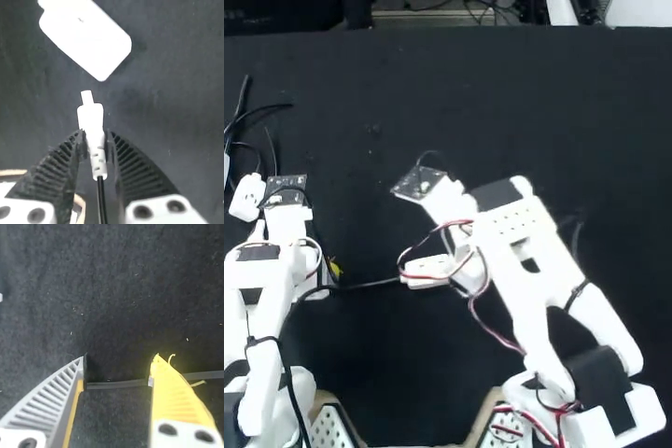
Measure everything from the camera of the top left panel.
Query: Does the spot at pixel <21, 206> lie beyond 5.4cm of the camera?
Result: Yes
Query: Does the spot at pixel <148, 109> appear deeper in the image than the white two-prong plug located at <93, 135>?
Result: Yes
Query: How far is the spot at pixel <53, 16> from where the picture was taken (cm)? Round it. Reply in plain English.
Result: The camera sees the spot at pixel <53, 16> at a depth of 13cm.
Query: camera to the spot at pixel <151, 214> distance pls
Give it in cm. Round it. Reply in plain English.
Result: Along the camera's viewing axis, the spot at pixel <151, 214> is 7cm out.
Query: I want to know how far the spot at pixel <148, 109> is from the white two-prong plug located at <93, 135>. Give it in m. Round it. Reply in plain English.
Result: distance from the spot at pixel <148, 109> to the white two-prong plug located at <93, 135> is roughly 0.05m
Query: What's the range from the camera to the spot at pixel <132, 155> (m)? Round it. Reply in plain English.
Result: In this image, the depth of the spot at pixel <132, 155> is roughly 0.11m.
